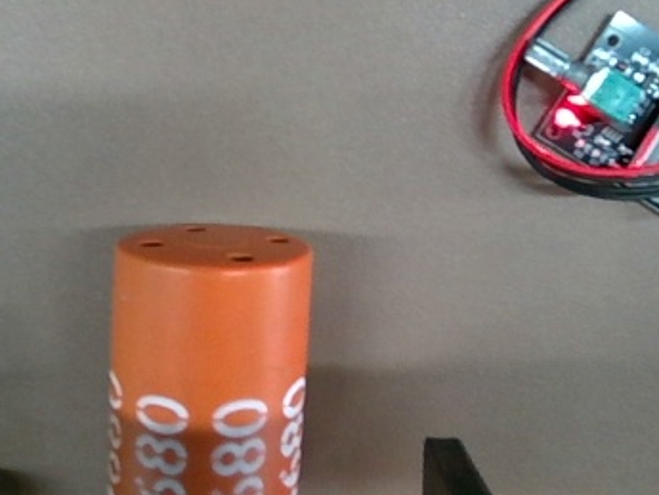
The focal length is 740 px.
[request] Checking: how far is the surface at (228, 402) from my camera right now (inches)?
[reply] 6.2in.
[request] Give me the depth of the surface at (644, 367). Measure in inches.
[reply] 8.1in.
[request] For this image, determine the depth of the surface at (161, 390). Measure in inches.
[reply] 6.2in.
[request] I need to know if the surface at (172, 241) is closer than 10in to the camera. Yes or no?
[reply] Yes.
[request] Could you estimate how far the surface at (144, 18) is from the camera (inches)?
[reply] 6.9in.
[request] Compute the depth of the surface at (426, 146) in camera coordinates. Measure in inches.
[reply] 7.4in.
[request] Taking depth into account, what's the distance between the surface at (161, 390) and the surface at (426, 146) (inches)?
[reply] 3.5in.
